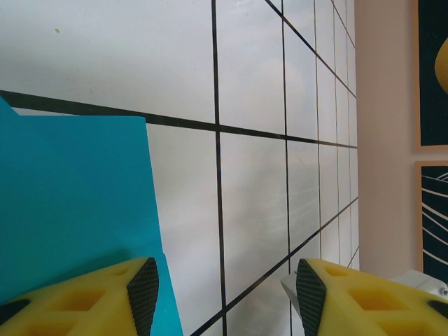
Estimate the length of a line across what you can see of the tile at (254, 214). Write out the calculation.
Real size ≈ 9.6 cm
Endpoints: (252, 136), (256, 280)
Apparent size = √((256 − 252)² + (280 − 136)²) = 144 px
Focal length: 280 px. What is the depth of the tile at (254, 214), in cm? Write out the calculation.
Distance = focal length × real size / apparent size = 280 × 9.6 / 144 = 18.7 cm
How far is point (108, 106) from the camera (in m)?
0.10
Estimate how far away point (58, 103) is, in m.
0.08
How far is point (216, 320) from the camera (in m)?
0.15
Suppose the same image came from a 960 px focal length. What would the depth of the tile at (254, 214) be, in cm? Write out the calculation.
Distance = focal length × real size / apparent size = 960 × 9.6 / 144 = 64.0 cm
